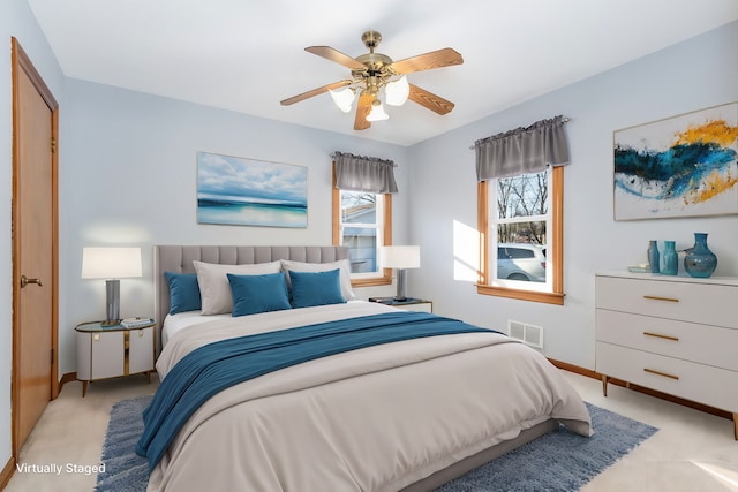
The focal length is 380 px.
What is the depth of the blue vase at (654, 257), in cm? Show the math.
Edge pixels: (653, 240), (653, 273)
Actual span ≈ 24.6 cm
Span in the image = 273 - 240 = 33 px
Distance = focal length · actual span / span in the image = 380 · 24.6 / 33 = 283.3 cm
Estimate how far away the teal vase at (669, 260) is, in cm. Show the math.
Edge pixels: (671, 240), (669, 275)
Actual span ≈ 24.4 cm
Span in the image = √((671 - 669)² + (275 - 240)²) = 35 px
Distance = focal length · actual span / span in the image = 380 · 24.4 / 35 = 264.9 cm
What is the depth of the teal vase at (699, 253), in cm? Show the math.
Edge pixels: (700, 232), (700, 277)
Actual span ≈ 29.6 cm
Span in the image = 277 - 232 = 45 px
Distance = focal length · actual span / span in the image = 380 · 29.6 / 45 = 250.0 cm
